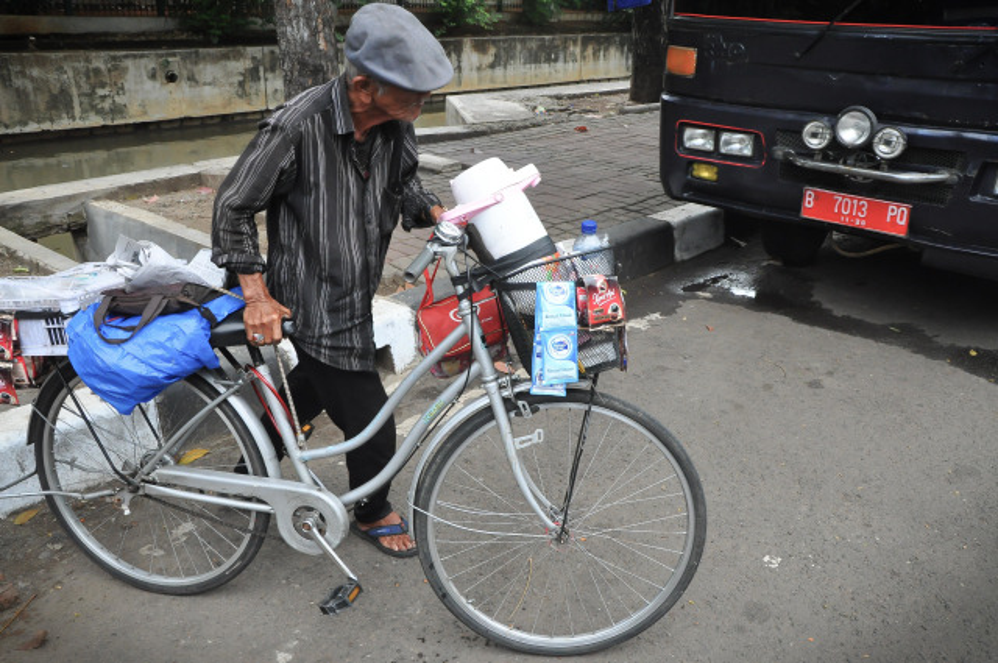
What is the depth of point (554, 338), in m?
1.922
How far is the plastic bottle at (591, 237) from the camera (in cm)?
206.8
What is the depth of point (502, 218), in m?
2.084
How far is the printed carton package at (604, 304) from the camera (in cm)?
192.7
